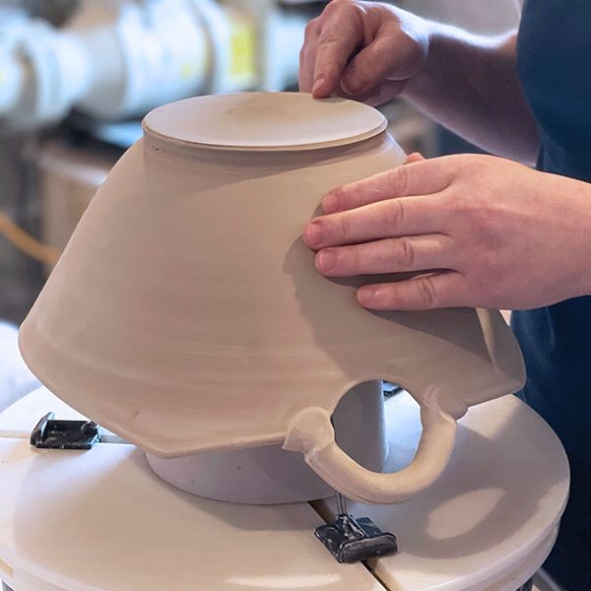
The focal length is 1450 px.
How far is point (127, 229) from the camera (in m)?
0.855
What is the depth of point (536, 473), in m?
0.905
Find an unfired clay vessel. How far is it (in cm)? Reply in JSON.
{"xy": [249, 297], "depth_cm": 81.6}
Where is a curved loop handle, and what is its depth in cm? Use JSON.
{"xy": [367, 481], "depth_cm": 78.6}
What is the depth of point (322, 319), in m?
0.822
